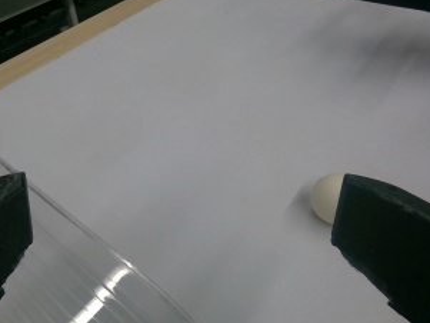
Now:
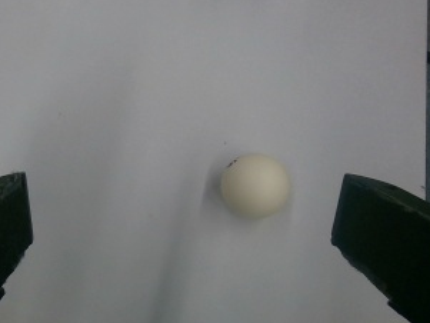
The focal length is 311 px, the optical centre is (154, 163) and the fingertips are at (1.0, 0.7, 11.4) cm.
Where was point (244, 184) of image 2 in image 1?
[328, 194]
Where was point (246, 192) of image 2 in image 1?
[330, 200]
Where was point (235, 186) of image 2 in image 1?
[321, 197]
